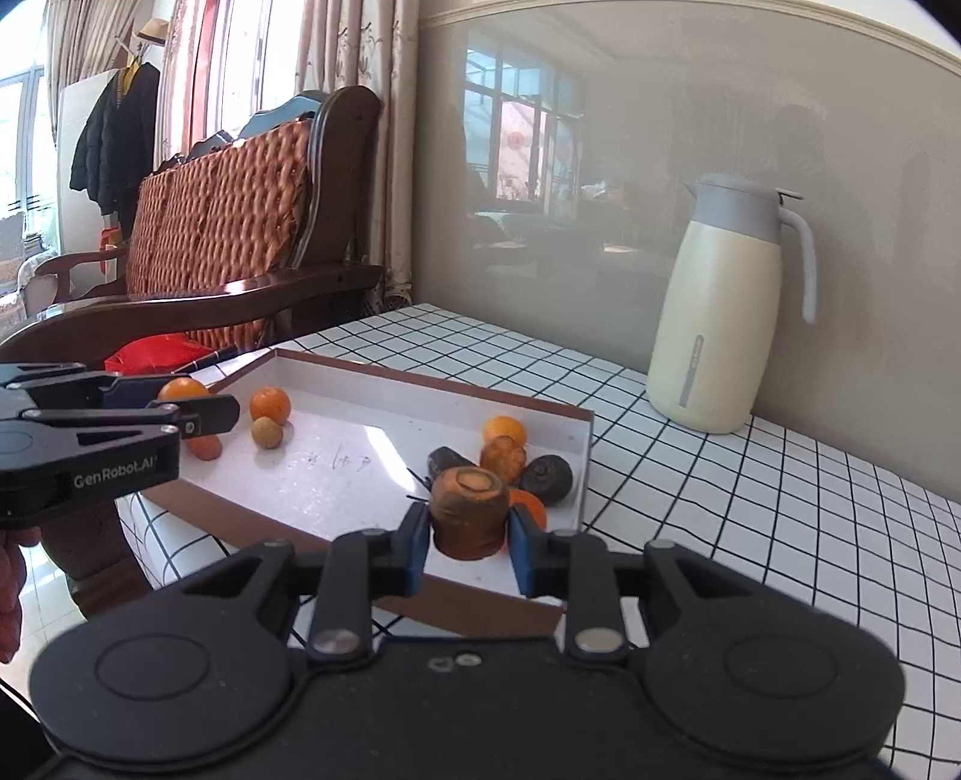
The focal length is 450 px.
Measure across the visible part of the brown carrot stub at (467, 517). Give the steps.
True span ≈ 3.1 cm
Endpoints: (462, 560), (475, 466)
Span in pixels = √((475 − 462)² + (560 − 466)²) = 95 px
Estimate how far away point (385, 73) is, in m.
0.633
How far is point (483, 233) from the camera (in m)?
0.701
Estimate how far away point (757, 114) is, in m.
0.375
